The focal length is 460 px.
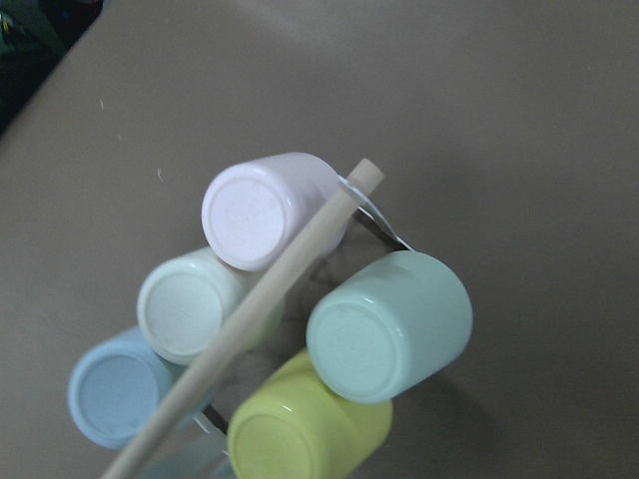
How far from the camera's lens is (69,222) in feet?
1.54

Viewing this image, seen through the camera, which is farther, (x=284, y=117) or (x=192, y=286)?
(x=284, y=117)

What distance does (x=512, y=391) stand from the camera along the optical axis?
0.35 metres

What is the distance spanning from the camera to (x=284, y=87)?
42.9 centimetres

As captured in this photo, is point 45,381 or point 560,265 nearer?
point 560,265

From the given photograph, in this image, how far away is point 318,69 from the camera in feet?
1.39

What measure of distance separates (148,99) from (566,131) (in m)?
0.38

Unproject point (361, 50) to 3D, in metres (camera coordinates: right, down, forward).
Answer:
(0.038, -0.171, 0.414)

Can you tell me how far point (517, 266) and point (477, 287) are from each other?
34 millimetres

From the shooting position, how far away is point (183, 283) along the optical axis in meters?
0.25

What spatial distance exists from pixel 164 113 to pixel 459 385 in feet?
1.21

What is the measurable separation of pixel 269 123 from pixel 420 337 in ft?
0.90

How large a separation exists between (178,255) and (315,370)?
0.749 ft

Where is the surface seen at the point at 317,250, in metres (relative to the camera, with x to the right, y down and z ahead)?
(-0.001, 0.005, 0.222)

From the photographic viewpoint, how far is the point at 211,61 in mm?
452

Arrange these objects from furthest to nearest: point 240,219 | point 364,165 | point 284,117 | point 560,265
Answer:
point 284,117
point 560,265
point 240,219
point 364,165

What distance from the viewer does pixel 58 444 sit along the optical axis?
1.440ft

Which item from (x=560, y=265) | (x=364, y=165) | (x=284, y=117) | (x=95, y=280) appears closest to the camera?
(x=364, y=165)

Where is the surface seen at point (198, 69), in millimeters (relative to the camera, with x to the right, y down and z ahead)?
(-119, -169, 455)

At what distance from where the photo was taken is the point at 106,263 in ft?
1.48

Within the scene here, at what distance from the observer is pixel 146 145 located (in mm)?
458

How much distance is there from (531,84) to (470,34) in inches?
2.65

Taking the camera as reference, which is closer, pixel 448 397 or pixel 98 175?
pixel 448 397
